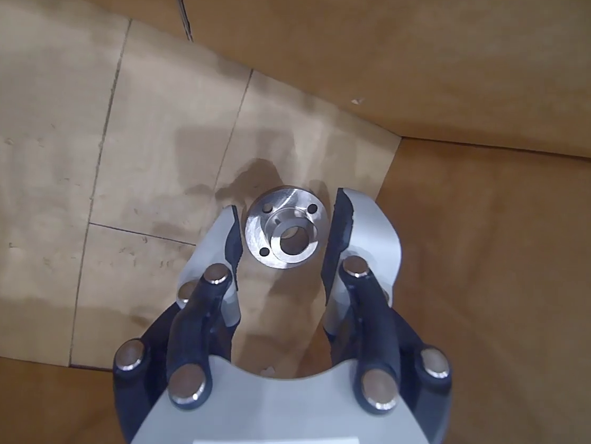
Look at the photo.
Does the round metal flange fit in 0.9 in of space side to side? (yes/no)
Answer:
no
